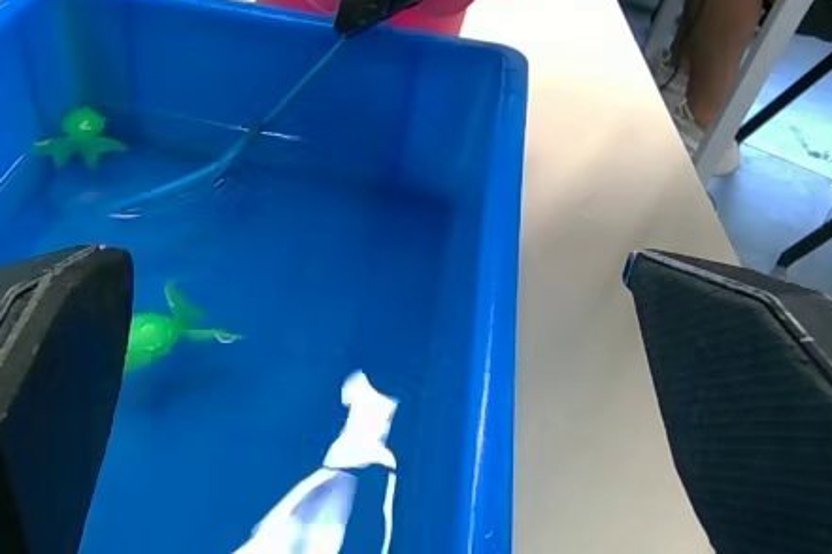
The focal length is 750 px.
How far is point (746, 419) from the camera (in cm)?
7.3
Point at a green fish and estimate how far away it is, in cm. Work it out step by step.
Pixel: (82, 138)
Endpoints: (58, 166), (105, 123)
Size in pixels = √((105 − 58)² + (166 − 123)²) = 64 px
True size ≈ 2.6 cm
Distance from the camera = focal length × true size ÷ size in pixels = 750 × 2.6 ÷ 64 = 30.5 cm
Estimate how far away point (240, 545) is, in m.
0.187
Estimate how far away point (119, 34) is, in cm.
28.4
